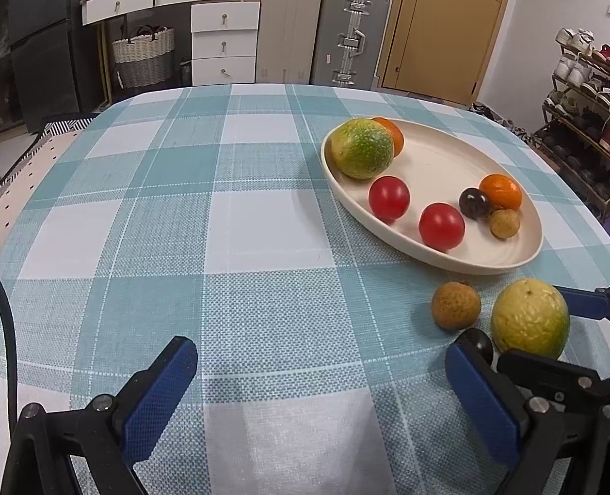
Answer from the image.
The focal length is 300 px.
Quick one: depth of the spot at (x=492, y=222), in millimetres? 244 millimetres.
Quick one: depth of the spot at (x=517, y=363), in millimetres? 111 millimetres.
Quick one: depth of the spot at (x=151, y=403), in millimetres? 72 millimetres.
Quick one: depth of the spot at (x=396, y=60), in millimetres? 2042 millimetres.
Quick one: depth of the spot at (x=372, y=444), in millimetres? 128 millimetres.
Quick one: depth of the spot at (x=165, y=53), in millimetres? 1421 millimetres.
